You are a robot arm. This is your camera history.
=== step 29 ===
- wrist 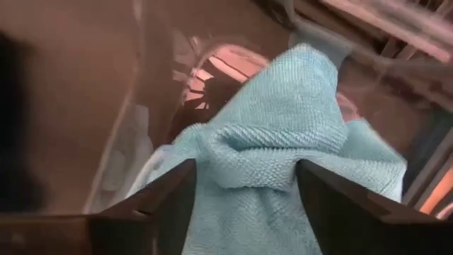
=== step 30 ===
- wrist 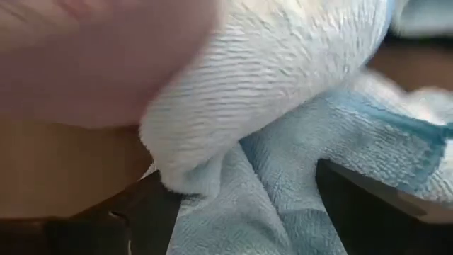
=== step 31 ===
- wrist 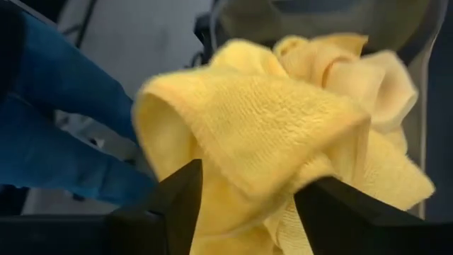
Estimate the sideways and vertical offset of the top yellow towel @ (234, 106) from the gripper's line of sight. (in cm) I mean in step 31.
0.8 to the left, 3.1 up

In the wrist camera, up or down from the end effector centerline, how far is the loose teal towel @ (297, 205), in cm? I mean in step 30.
1.4 down

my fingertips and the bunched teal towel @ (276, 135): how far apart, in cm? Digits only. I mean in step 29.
2.0

